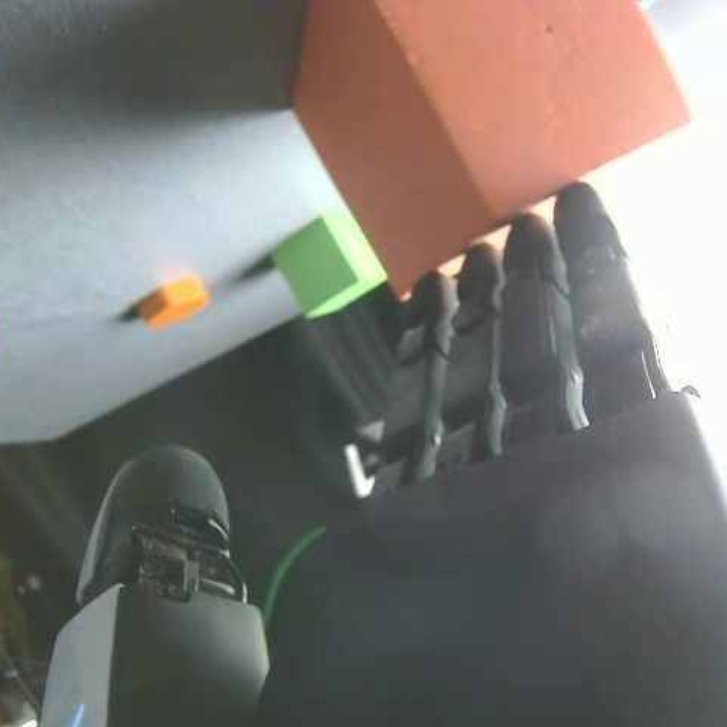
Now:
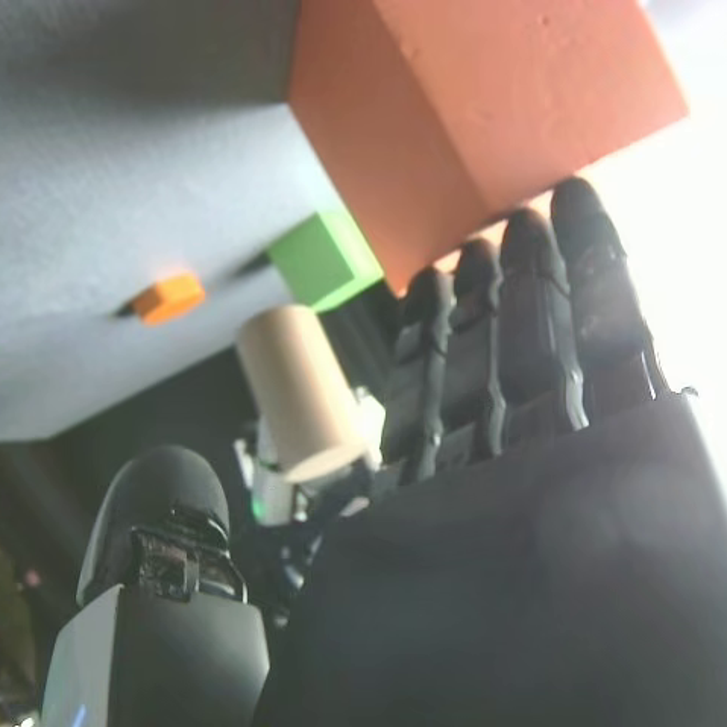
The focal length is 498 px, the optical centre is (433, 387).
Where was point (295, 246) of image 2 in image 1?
[299, 249]
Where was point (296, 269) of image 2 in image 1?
[300, 272]
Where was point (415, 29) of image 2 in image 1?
[420, 38]
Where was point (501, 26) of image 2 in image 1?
[505, 34]
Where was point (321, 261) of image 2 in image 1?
[324, 264]
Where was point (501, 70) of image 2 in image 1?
[505, 78]
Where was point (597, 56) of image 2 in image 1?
[599, 63]
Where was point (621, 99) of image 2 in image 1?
[624, 105]
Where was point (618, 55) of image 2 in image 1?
[621, 61]
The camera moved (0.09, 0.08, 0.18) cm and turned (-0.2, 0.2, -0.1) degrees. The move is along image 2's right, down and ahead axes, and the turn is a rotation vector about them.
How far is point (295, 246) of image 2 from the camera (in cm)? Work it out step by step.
Match in image 1: (299, 249)
Lens distortion: small
With the camera's turn undone = (299, 249) rotated by (0.2, -0.2, 0.1) degrees = (297, 247)
Parallax in x = 297 - 295 = 2 px, too small to triangulate
Estimated depth: about 43.7 cm
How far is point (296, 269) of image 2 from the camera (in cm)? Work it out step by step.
Match in image 1: (300, 272)
Lens distortion: small
With the camera's turn undone = (300, 272) rotated by (0.2, -0.2, 0.1) degrees = (298, 270)
Parallax in x = 298 - 296 = 2 px, too small to triangulate
Estimated depth: about 44.4 cm
